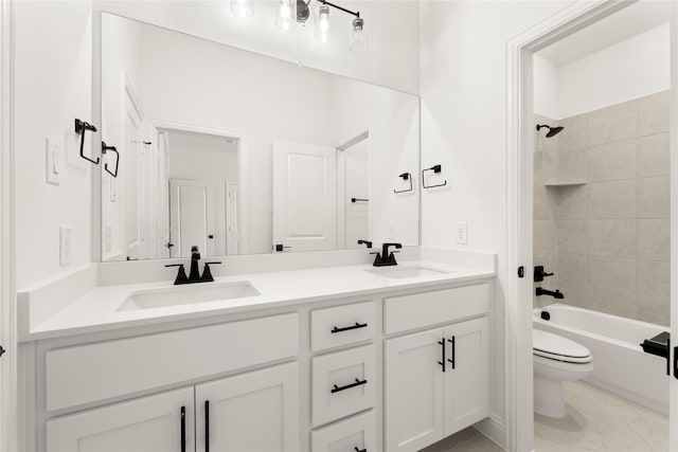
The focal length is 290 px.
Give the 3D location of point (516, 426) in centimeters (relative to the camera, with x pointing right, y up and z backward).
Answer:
(86, -97, -143)

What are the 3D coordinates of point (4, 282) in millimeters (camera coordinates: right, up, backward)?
(-691, -116, -607)

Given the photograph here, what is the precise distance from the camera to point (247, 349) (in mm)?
924

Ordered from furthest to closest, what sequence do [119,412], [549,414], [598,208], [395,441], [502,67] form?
[598,208], [549,414], [502,67], [395,441], [119,412]

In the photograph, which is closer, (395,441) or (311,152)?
(395,441)

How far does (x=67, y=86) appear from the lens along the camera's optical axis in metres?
0.95

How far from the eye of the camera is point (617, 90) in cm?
237

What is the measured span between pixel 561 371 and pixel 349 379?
135cm

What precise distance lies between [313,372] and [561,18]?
1.74m

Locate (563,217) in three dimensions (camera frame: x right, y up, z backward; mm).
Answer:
(2045, 77, -2680)

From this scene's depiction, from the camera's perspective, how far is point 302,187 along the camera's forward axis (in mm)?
1696

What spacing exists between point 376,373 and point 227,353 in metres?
0.60

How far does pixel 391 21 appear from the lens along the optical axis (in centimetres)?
191

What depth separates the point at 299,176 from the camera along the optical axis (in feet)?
5.50

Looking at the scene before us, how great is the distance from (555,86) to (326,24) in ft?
7.73

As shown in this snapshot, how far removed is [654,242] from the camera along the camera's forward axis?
2164 millimetres

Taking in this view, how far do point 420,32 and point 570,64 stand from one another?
1644 millimetres

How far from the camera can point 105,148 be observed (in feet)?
4.02

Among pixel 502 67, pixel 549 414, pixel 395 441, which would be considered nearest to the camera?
pixel 395 441

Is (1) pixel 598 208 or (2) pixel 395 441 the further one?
(1) pixel 598 208

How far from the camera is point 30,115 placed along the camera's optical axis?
0.73 metres

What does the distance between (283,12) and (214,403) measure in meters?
1.72
